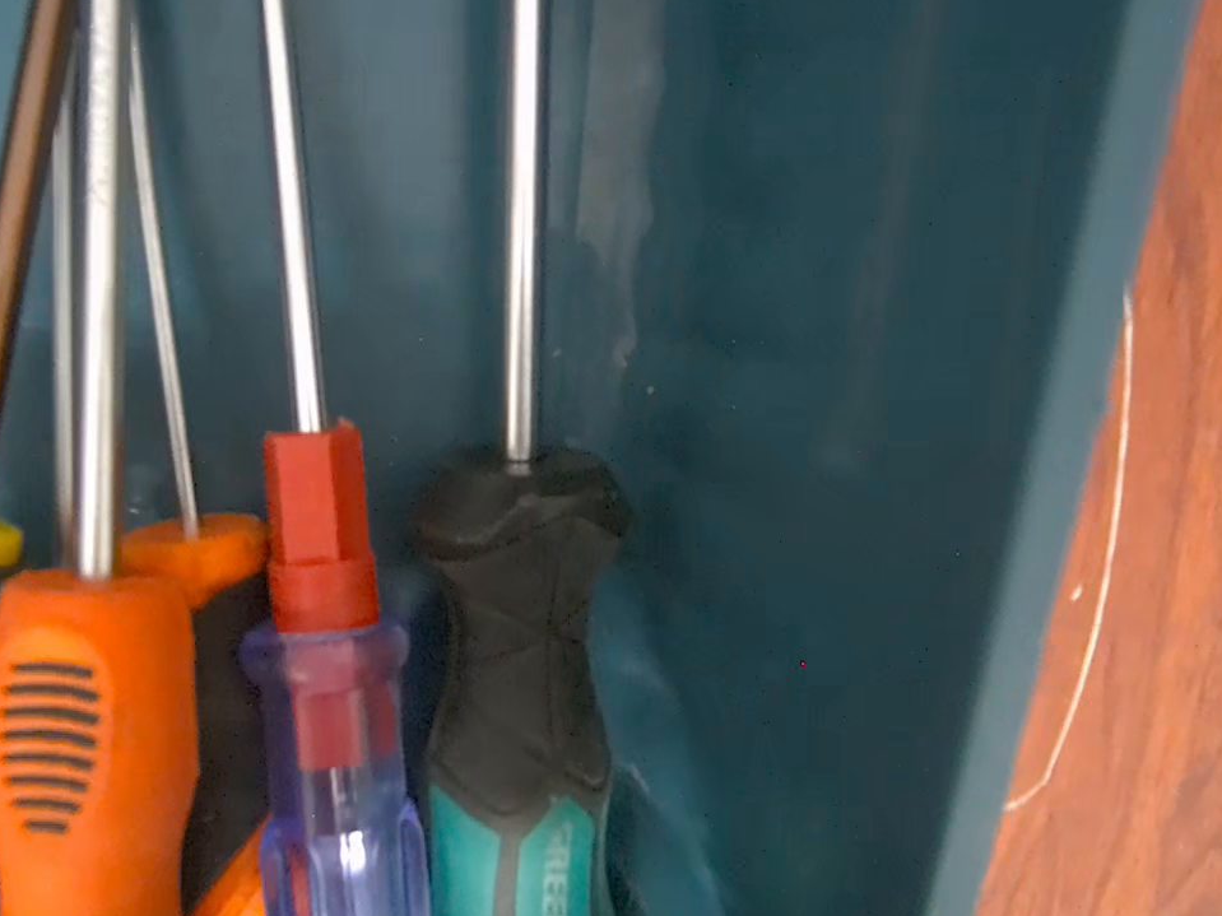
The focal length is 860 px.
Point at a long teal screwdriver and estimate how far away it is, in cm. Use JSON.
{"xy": [525, 517], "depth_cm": 10.3}
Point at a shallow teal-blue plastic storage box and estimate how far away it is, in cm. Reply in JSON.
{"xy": [865, 237], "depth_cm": 8.6}
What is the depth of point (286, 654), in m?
0.101
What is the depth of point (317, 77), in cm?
10.6
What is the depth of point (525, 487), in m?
0.104
